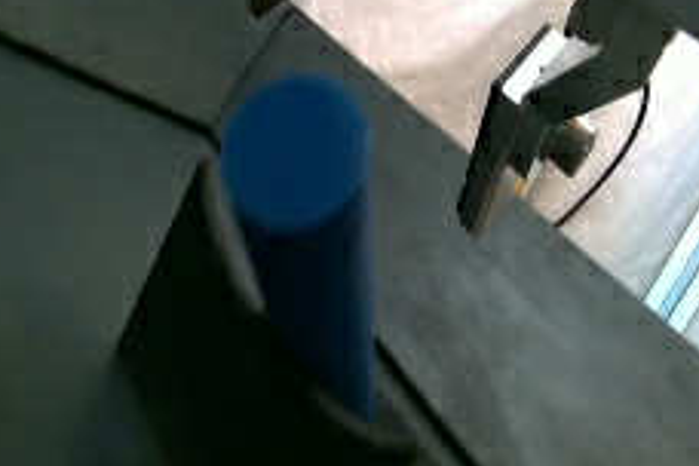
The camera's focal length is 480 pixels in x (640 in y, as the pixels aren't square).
**the peg broader than 5 centimeters
Answer yes or no.**
No

